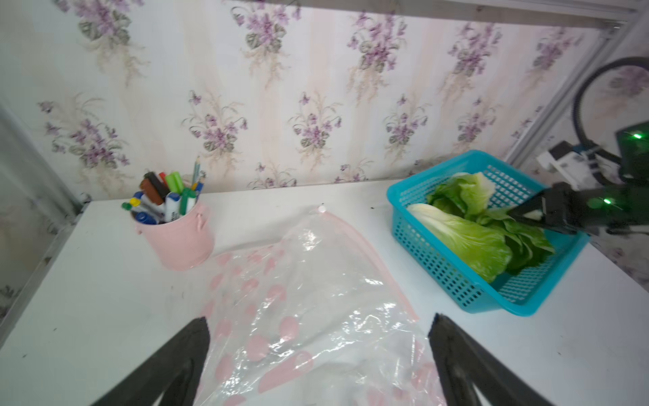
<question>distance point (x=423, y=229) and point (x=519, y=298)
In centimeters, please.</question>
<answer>~15.6 centimeters</answer>
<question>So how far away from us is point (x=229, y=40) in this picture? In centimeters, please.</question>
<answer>~37.7 centimeters</answer>
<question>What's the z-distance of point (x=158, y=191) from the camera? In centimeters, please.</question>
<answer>~34.8 centimeters</answer>
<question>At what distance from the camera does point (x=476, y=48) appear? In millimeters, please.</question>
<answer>~499 millimeters</answer>
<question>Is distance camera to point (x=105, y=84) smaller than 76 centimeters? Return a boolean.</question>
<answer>true</answer>
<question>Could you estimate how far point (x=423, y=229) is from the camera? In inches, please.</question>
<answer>~14.8 inches</answer>
